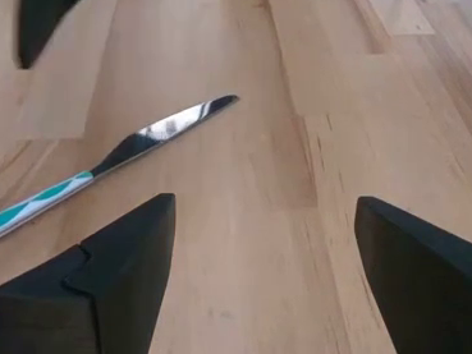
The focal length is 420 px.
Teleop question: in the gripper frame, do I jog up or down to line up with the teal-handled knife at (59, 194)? down
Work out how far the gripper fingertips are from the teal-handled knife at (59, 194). ~15.9 centimeters
